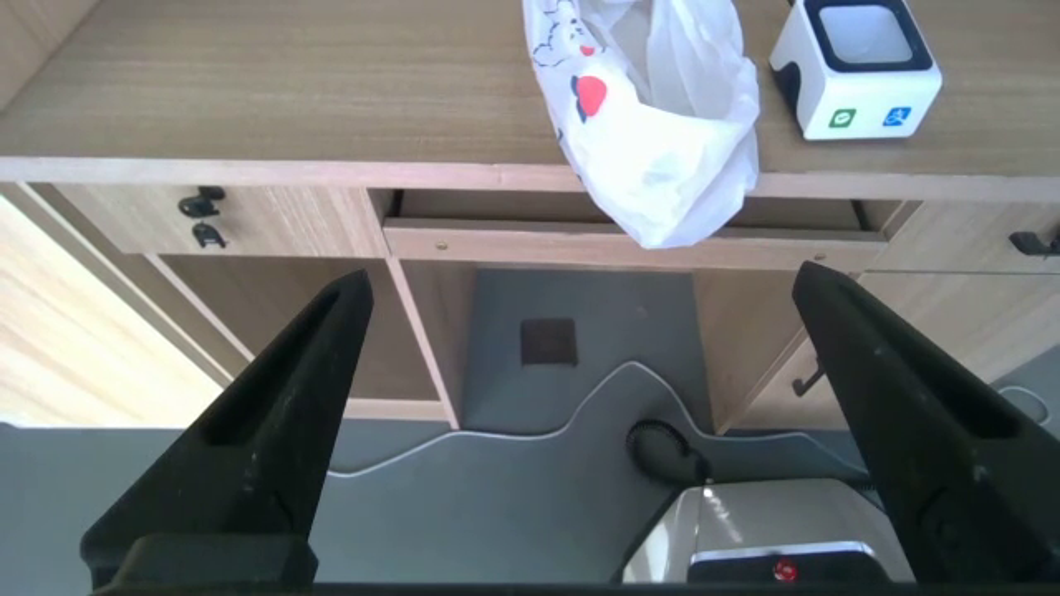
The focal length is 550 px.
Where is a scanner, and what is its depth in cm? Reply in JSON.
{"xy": [853, 67], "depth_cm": 41.6}
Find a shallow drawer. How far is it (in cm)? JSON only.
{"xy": [496, 224], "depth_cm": 53.3}
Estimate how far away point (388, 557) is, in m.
0.926
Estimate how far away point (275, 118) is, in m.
0.470
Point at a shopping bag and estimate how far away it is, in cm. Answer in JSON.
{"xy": [653, 123], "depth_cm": 32.7}
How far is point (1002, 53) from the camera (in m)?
0.521
